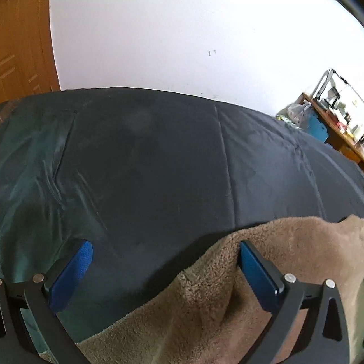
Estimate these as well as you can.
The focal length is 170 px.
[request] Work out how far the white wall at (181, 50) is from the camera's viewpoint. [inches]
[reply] Roughly 38.4 in.
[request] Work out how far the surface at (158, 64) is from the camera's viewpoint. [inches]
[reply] Roughly 42.1 in.
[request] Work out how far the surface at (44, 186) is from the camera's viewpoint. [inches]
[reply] Roughly 4.5 in.
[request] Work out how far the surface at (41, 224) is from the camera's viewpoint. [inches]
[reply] Roughly 3.8 in.
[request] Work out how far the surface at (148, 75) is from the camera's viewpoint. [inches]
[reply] Roughly 44.9 in.
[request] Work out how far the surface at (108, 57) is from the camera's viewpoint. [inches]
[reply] Roughly 38.7 in.
